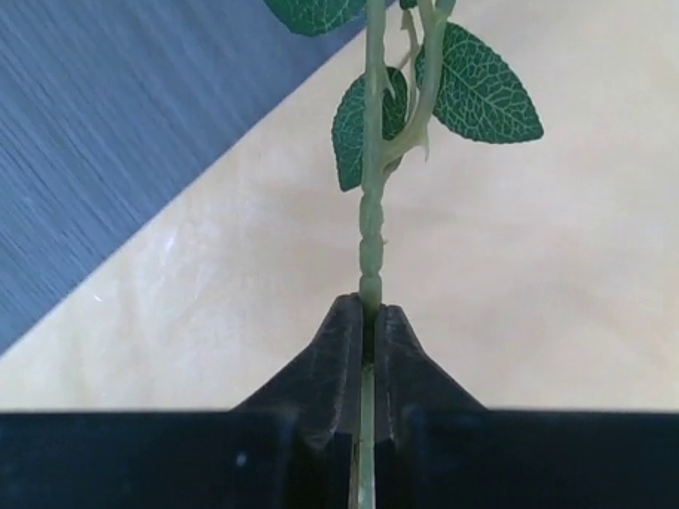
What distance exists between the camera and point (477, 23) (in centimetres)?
22.7

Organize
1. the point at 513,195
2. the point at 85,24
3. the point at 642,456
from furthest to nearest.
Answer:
the point at 513,195 > the point at 85,24 > the point at 642,456

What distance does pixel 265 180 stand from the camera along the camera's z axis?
225 millimetres

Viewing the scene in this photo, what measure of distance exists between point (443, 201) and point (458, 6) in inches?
3.03

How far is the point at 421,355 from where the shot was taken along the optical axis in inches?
4.12

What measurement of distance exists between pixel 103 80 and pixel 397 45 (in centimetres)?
10.8

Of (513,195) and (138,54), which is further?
(513,195)

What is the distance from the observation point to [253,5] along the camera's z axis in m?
0.216

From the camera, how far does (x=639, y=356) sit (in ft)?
0.837

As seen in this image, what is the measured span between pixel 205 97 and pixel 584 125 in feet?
0.507

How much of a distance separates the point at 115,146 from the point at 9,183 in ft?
0.127

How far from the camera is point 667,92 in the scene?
0.793ft

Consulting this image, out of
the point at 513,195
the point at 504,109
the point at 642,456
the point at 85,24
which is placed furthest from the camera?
the point at 513,195

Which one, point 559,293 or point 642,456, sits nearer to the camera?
point 642,456

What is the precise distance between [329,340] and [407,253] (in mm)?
128

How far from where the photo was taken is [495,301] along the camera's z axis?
24.3cm

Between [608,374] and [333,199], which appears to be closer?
[333,199]

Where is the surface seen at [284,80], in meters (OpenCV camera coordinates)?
(-0.021, -0.066, 0.221)

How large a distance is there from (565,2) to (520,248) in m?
0.103

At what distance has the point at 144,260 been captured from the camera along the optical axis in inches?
8.78

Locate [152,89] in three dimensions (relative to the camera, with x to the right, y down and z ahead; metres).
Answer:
(-0.068, -0.060, 0.216)

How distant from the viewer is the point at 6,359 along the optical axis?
8.71 inches

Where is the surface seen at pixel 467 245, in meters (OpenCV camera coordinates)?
(0.053, -0.004, 0.239)
